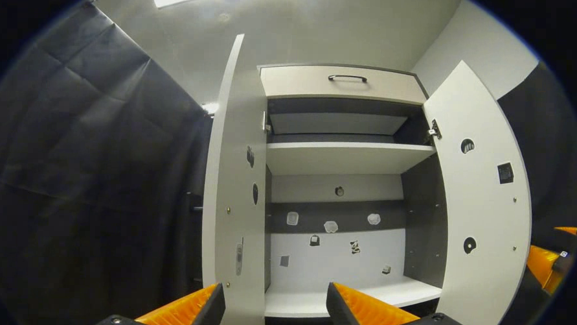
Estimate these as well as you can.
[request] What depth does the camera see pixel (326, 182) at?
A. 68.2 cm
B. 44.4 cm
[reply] A
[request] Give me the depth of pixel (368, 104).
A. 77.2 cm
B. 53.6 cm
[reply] B
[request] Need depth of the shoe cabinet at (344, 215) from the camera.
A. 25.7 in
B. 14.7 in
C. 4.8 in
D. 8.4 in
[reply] A
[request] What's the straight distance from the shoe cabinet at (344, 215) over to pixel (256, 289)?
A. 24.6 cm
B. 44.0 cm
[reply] B
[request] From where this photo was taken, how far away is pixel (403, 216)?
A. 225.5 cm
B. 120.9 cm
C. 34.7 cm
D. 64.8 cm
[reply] D
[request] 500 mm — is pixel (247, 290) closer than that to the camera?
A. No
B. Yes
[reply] B
